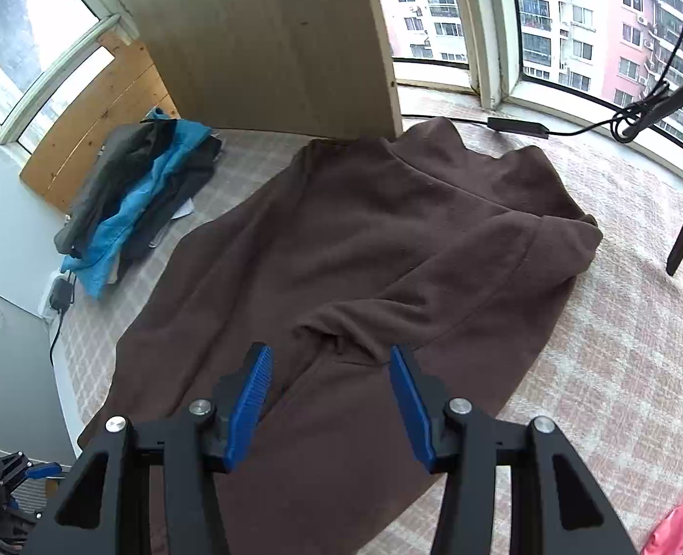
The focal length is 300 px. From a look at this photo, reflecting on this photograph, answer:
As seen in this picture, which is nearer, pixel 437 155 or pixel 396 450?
pixel 396 450

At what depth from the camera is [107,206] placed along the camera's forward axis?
1.121ft

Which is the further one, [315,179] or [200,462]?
[315,179]

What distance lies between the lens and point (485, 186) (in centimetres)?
24.7

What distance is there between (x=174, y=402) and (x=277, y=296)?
15.4 cm

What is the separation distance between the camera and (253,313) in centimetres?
27.2

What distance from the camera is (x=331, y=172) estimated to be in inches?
12.20

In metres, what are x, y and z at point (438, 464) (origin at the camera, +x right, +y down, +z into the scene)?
(0.025, 0.047, 0.062)

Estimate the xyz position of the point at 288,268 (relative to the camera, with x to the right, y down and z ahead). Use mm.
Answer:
(-51, -8, 282)

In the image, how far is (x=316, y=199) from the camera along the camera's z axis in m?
0.303

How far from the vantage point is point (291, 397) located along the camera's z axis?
217mm

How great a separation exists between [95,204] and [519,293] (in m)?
0.530

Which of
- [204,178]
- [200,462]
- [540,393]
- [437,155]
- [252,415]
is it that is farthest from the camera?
[204,178]

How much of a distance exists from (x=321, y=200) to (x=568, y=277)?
0.795ft

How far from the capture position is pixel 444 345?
0.201 meters

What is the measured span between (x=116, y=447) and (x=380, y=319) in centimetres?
18.7

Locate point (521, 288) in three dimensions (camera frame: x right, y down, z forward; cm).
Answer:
(13.5, 0.9, 19.5)

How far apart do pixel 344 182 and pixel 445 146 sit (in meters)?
0.112

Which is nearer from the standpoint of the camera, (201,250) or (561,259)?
(561,259)

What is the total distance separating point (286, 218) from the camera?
12.03 inches

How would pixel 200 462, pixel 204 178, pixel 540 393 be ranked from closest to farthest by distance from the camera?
pixel 200 462 < pixel 540 393 < pixel 204 178

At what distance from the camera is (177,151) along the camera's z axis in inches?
15.15
